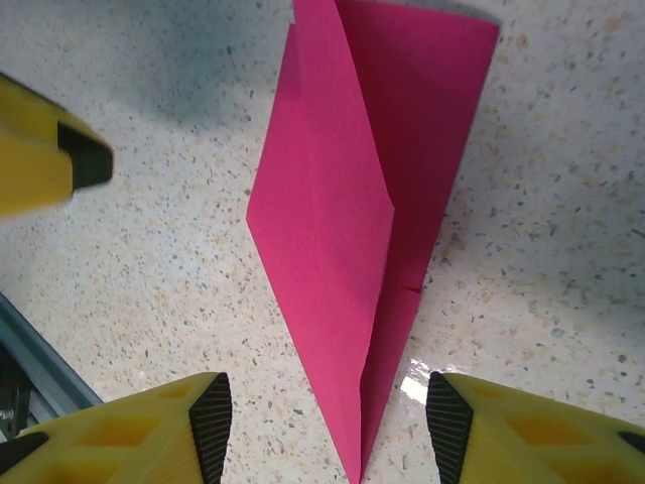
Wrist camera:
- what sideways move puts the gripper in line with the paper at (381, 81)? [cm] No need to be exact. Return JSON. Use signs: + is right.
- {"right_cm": 2}
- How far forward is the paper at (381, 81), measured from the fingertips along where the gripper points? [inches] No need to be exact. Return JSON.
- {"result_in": 4}
